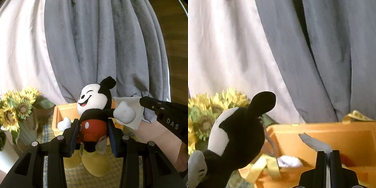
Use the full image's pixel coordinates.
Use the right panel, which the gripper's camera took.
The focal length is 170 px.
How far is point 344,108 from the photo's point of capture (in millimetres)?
438

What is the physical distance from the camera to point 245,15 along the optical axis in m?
0.516

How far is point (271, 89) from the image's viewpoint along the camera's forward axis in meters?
0.555

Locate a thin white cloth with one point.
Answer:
(314, 141)

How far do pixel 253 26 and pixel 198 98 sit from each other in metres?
0.270

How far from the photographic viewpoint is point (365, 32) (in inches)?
12.95

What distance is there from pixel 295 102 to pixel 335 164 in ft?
1.562

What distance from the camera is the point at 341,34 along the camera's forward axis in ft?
1.264

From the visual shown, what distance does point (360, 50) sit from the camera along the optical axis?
1.146 ft

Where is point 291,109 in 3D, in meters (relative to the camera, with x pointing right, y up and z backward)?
(0.031, -0.050, -0.576)

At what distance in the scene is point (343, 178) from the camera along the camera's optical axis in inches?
3.19

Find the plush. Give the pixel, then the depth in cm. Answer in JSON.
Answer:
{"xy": [239, 137], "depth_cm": 14.8}

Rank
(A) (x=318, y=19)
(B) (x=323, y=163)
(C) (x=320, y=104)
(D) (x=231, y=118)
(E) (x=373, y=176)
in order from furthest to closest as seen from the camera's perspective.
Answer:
(C) (x=320, y=104), (A) (x=318, y=19), (E) (x=373, y=176), (D) (x=231, y=118), (B) (x=323, y=163)

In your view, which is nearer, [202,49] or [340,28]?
[340,28]

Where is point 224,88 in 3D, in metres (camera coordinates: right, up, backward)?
(-0.200, 0.023, -0.586)

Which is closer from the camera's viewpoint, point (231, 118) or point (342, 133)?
point (231, 118)

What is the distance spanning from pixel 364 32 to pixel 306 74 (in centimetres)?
17.1

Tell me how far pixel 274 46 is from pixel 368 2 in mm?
265

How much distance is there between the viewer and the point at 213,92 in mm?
568
